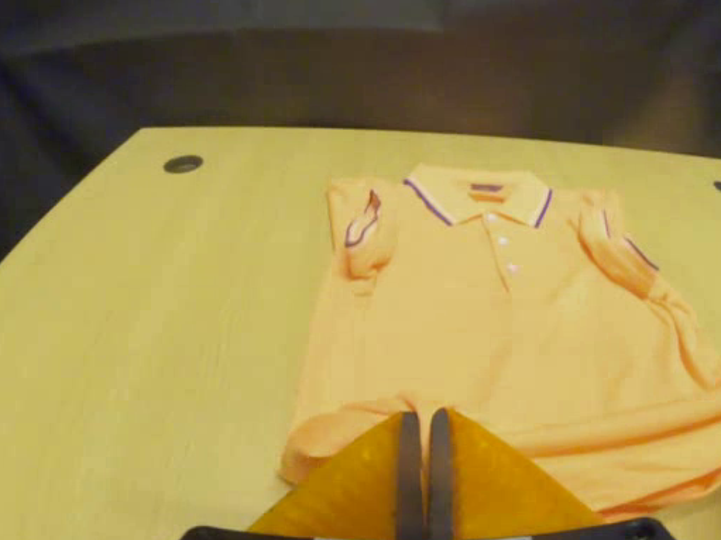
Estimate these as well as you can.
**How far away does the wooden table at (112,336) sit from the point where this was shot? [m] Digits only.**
0.342

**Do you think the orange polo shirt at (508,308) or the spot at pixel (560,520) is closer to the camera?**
spot at pixel (560,520)

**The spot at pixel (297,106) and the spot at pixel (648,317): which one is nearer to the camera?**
spot at pixel (648,317)

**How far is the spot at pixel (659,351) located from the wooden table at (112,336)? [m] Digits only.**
0.457

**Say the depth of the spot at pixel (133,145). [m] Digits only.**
0.669

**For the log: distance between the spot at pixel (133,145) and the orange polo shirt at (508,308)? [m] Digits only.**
0.650

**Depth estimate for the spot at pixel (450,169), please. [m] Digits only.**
0.582

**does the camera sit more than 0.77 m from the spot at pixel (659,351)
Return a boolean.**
false

